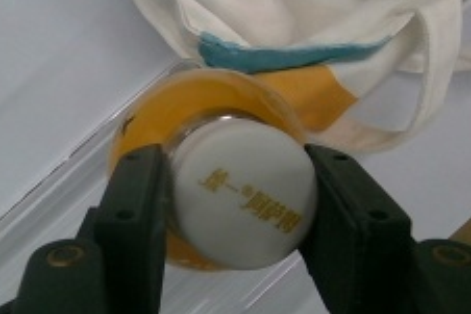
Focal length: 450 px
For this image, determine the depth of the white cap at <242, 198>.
9.2 cm
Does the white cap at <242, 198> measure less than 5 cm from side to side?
yes
